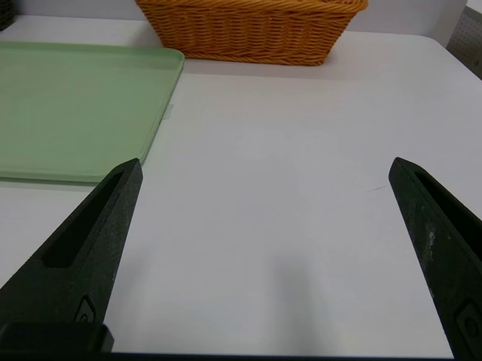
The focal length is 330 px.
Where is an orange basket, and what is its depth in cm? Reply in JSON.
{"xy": [254, 34], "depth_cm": 41.3}
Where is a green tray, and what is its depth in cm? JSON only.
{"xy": [28, 106], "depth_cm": 34.7}
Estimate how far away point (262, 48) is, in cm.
43.1
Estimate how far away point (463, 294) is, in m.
0.076
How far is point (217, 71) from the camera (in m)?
0.427
